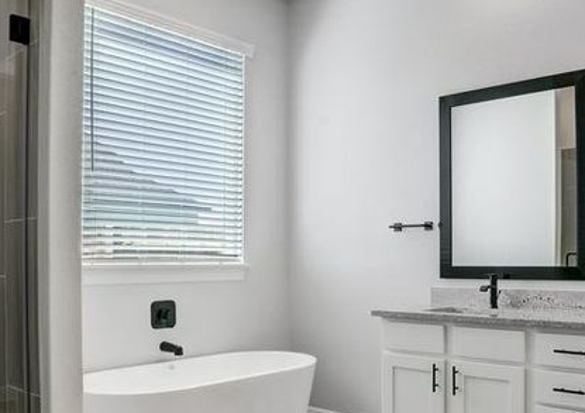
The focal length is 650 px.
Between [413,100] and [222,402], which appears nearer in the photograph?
[222,402]

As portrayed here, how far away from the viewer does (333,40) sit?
429 cm

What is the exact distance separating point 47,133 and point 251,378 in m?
1.51

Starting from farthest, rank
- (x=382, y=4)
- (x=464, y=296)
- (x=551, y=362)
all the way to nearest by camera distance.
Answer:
(x=382, y=4), (x=464, y=296), (x=551, y=362)

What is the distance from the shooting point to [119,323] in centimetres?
350

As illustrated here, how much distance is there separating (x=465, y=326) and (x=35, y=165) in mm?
1860

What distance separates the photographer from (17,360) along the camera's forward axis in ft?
7.18

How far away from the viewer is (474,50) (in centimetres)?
357

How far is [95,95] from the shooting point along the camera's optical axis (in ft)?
11.7

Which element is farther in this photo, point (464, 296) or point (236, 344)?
point (236, 344)

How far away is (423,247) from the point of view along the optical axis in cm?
369

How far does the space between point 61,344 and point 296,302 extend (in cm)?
238

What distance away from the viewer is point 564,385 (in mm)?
2507

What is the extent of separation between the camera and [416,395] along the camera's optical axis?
118 inches

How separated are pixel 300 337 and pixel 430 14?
217 centimetres

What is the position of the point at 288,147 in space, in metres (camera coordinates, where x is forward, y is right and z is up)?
(4.51, -0.02, 0.39)

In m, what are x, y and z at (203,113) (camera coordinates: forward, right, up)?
(4.05, -0.52, 0.55)

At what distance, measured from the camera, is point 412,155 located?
3815 millimetres

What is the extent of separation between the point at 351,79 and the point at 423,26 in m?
0.57

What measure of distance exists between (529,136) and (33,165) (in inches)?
92.5

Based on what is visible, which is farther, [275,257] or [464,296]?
[275,257]

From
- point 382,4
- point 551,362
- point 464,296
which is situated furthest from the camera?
point 382,4

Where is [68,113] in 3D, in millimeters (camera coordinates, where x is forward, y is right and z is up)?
(2211, -721, 293)
